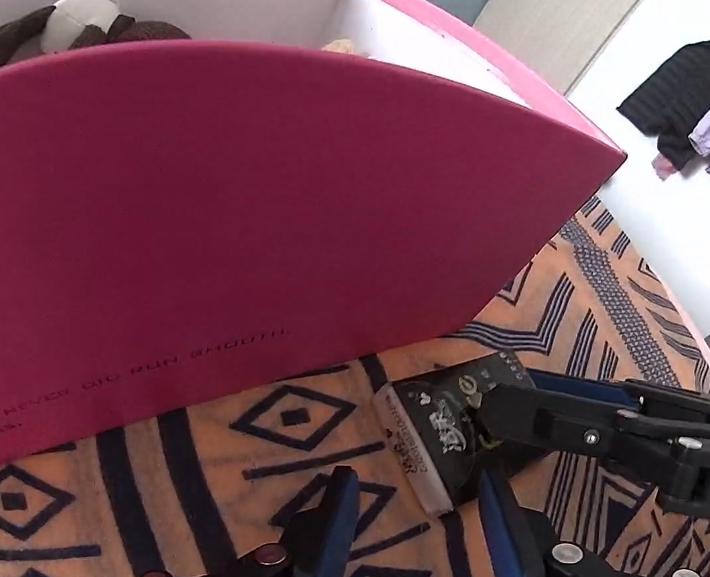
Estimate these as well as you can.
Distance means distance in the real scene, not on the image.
Q1. I'd like to know the distance between the point at (220, 524) and the point at (161, 368).
A1. It's about 4.7 cm.

Q2. Compare the depth of the point at (226, 480) and the point at (353, 70). Which is farther?
A2. Probably the point at (226, 480).

Q3. What's the depth to the point at (122, 387)?
A3. That's 9.2 cm.

